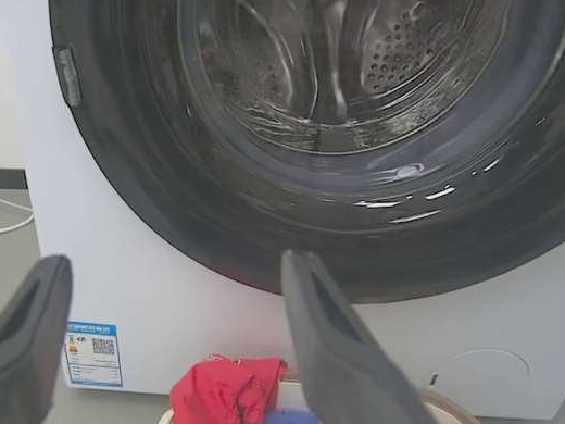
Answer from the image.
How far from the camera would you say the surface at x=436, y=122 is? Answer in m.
0.529 meters

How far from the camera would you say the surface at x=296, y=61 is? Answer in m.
0.494 meters

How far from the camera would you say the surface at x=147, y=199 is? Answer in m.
0.469 meters

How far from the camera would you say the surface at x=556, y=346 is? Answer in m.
0.624 meters

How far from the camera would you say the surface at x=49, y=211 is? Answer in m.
0.511 meters

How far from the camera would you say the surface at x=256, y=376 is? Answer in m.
0.539 meters

